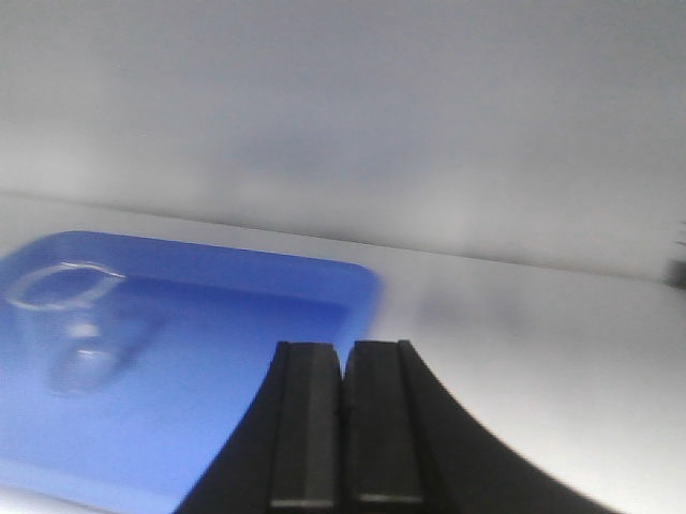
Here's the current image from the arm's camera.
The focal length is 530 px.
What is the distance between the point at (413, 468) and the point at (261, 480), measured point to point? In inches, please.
Close to 0.8 in.

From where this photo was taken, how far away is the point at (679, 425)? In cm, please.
Its depth is about 33.6 cm.

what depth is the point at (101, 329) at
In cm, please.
Roughly 41.4 cm.

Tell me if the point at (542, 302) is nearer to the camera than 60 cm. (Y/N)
Y.

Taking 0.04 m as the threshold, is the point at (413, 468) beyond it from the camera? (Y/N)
Y.

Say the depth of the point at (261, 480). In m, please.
Looks like 0.070 m.

